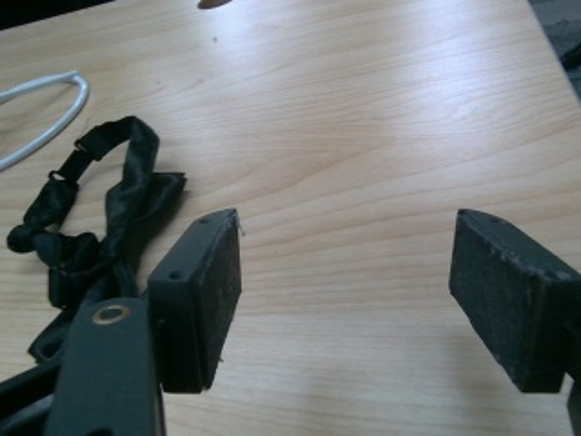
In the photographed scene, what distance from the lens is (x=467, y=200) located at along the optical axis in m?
0.152

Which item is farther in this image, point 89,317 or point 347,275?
point 347,275

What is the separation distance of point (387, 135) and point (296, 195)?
54 mm

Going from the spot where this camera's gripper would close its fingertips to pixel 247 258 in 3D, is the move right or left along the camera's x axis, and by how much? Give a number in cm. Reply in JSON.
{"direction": "left", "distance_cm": 3.4}

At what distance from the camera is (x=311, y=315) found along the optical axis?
0.465 ft

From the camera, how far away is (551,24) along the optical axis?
1.306 meters

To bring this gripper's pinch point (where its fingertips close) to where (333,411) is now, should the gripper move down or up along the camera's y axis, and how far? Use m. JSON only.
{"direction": "down", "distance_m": 0.052}

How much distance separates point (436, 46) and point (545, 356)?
205mm

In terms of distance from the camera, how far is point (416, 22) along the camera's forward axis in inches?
9.79

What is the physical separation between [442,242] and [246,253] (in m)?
0.080

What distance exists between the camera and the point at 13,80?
40.8 cm

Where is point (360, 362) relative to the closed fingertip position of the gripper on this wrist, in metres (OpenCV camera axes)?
(0.007, 0.040, 0.014)

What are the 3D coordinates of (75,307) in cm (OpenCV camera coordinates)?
(-8.6, 3.6, 16.4)

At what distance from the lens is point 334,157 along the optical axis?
191mm

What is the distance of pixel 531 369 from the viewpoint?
0.069m

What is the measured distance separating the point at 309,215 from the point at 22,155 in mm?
228

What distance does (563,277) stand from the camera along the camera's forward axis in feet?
0.213

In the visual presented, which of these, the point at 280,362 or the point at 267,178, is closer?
the point at 280,362

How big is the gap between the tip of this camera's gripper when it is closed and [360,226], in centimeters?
5.0

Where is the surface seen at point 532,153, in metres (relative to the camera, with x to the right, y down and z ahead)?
(0.100, -0.026, 0.155)

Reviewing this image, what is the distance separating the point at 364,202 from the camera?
0.548 feet

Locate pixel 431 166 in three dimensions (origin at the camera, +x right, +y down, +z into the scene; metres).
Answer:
(0.061, -0.023, 0.168)

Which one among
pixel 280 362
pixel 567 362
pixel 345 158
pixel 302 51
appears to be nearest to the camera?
pixel 567 362

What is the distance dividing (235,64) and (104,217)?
0.144 m

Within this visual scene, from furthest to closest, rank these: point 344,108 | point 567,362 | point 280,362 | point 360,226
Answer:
point 344,108, point 360,226, point 280,362, point 567,362

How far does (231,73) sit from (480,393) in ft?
0.807
